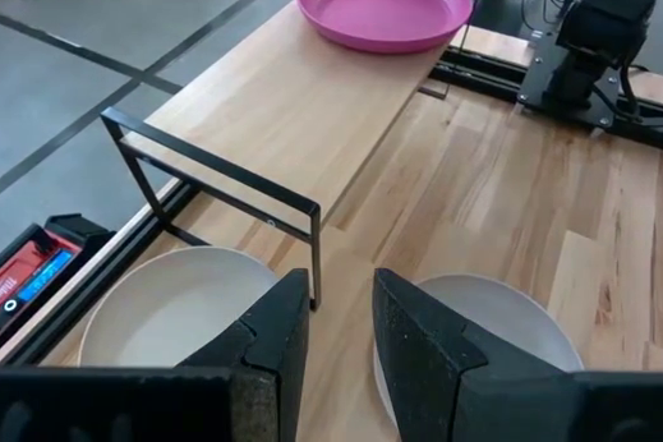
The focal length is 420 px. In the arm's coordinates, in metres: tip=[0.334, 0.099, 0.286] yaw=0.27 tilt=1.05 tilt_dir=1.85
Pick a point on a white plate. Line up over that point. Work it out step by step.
White plate: pixel (175, 302)
Going straight down, the gripper lands: below the image
Error right in the image ~ -0.153 m
Error up in the image ~ 0.150 m
Image right, in the arm's axes = (cos(yaw), sin(yaw)) = (cos(0.27), sin(0.27)) = (0.964, 0.267)
Image up, in the arm's axes = (-sin(yaw), cos(yaw)) = (-0.267, 0.964)
Move = error right * image right + error up * image up = -0.153 * (0.964, 0.267) + 0.150 * (-0.267, 0.964) = (-0.188, 0.104) m
Goal = tip + move = (0.334, 0.099) + (-0.188, 0.104) = (0.146, 0.203) m
Length of the move = sqrt((-0.188)**2 + 0.104**2) = 0.215 m
Lined up before moving (within 0.02 m)? 0.215 >= 0.02, so no
